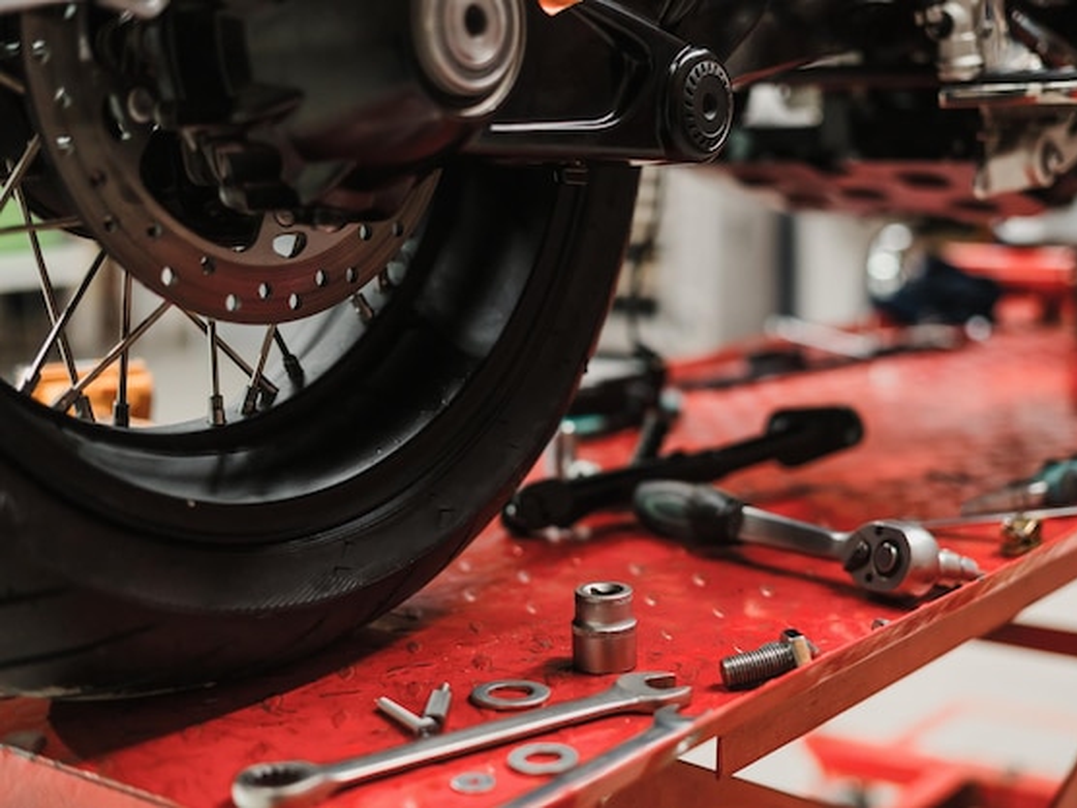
Query: Guess how far the socket wrench located at [855, 551] is from the lens. (Unit: centimeters) Number only.
Result: 116.7
Query: Hey, how wide's the threaded bolt located at [768, 661], in centimeters? Number only.
Result: 1.6
Query: Which is at less depth: the metal rod located at [1050, 512] or the metal washer located at [510, 704]?
Result: metal washer
Query: How long is the metal washer located at [510, 704] please, in centimeters? Number only.
Result: 3.7
